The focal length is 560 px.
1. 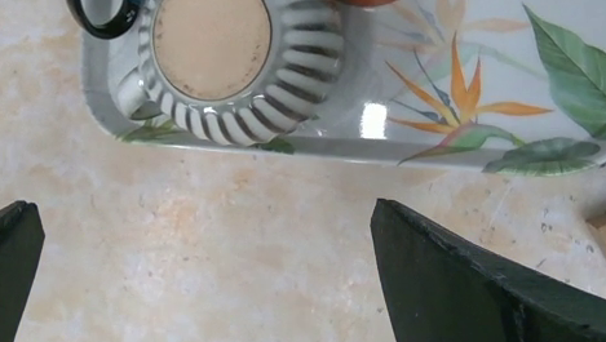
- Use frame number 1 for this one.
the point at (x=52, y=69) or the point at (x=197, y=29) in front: the point at (x=197, y=29)
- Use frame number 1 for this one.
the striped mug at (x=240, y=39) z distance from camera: 24.0 cm
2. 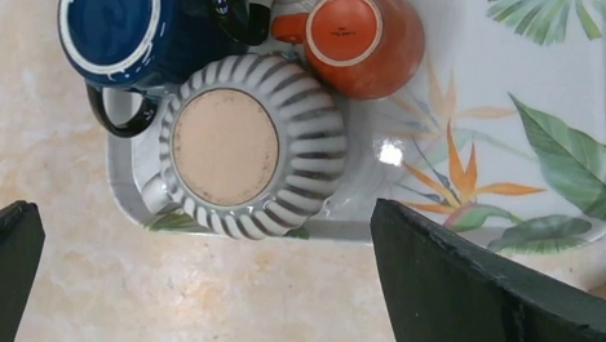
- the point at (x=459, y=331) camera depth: 10.4 cm
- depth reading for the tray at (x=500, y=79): 31.2 cm
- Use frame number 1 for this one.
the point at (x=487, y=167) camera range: 27.8 cm
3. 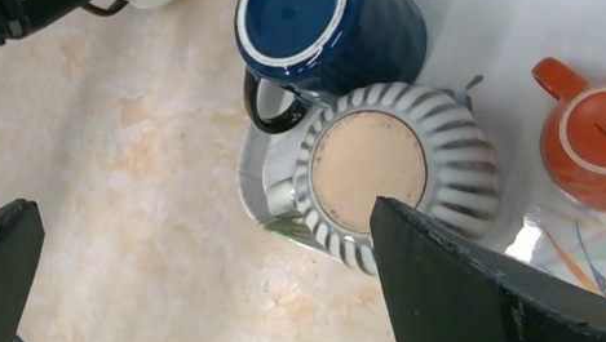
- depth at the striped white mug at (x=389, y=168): 26.9 cm
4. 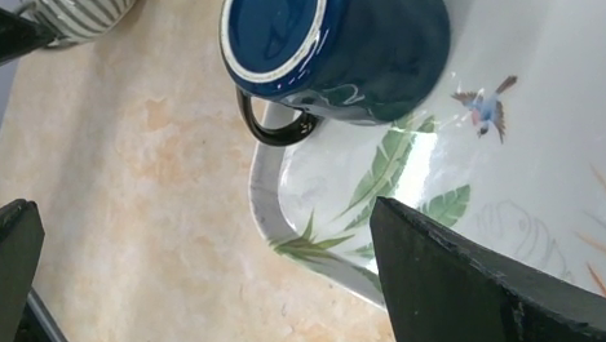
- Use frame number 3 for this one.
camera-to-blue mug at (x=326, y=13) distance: 28.8 cm
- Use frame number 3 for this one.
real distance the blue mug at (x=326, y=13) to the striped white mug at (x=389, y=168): 8.7 cm
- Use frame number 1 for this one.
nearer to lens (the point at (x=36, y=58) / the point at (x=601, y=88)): the point at (x=601, y=88)
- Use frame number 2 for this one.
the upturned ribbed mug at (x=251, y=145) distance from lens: 27.1 cm
